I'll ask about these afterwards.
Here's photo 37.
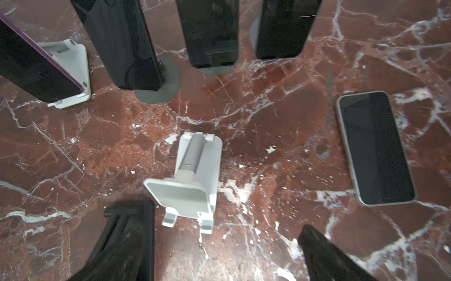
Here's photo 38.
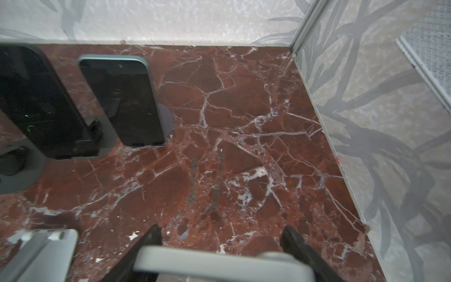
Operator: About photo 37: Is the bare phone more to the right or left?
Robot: right
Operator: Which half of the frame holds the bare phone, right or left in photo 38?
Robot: left
